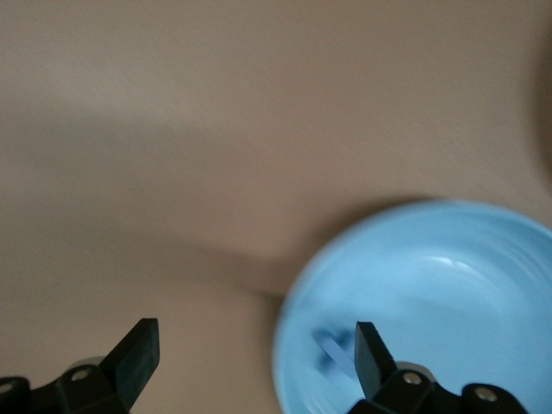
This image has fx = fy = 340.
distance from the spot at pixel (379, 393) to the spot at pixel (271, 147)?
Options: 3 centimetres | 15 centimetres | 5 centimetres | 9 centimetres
15 centimetres

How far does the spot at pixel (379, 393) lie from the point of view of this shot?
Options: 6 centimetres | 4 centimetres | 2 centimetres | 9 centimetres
9 centimetres

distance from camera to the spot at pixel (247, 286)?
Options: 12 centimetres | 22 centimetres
22 centimetres

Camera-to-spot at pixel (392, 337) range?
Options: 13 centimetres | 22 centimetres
22 centimetres

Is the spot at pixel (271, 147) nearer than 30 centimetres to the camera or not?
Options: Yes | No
Yes

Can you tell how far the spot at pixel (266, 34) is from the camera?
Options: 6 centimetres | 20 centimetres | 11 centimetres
20 centimetres

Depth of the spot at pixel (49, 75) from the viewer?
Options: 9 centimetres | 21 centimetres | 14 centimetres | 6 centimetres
21 centimetres

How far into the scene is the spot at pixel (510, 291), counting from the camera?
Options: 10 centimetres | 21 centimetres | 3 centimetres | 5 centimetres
21 centimetres

